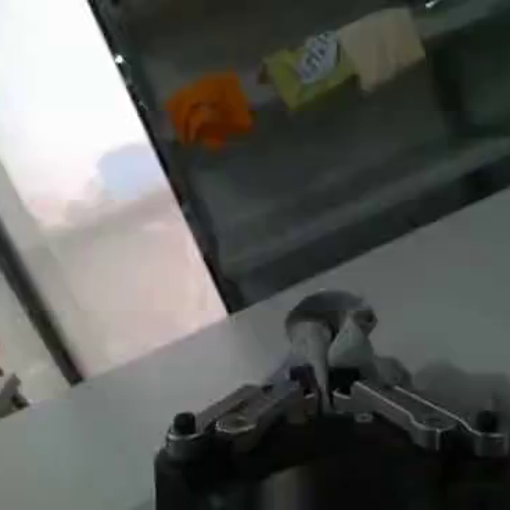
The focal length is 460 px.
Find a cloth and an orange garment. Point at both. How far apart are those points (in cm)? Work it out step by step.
Cloth: at (380, 39), depth ≈ 110.1 cm
Orange garment: at (207, 107), depth ≈ 103.5 cm
Gap across the image ≈ 44.7 cm
Depth gap = 110.1 − 103.5 = 6.6 cm
Total distance = √(gap across the image² + depth gap²) = √(44.7² + 6.6²) = 45.2 cm
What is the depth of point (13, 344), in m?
1.717
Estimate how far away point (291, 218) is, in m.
1.307
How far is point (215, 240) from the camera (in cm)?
143.6
